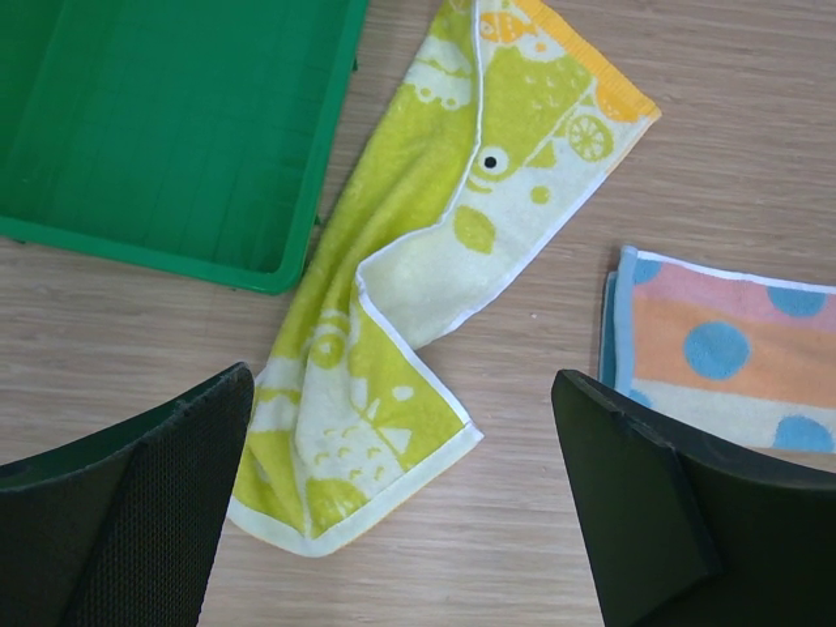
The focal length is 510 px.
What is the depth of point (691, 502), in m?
0.078
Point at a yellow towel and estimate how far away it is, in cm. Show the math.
Position in the image: (510, 120)
Edge pixels: (282, 546), (568, 26)
Apparent span = √((568 - 282)² + (546 - 26)²) = 593 px
True span ≈ 44.4 cm
Depth = focal length · true span / apparent span = 510 · 44.4 / 593 = 38.2 cm
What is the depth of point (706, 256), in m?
0.392
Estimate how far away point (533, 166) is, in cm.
39.0
